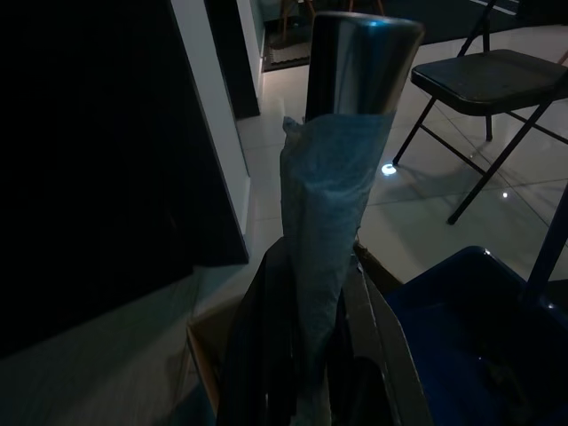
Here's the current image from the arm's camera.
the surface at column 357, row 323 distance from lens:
66 mm.
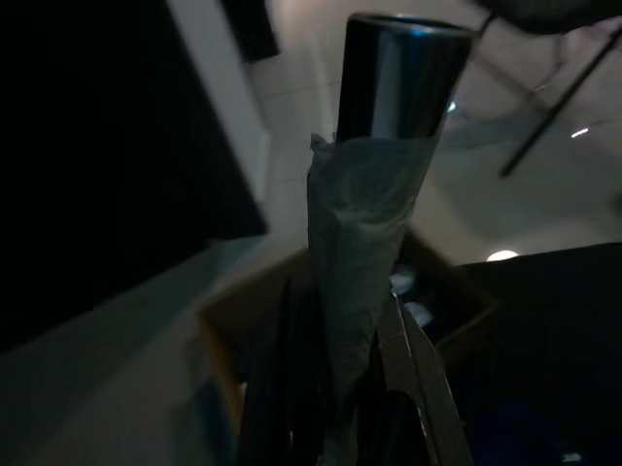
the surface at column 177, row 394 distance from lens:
862 mm.
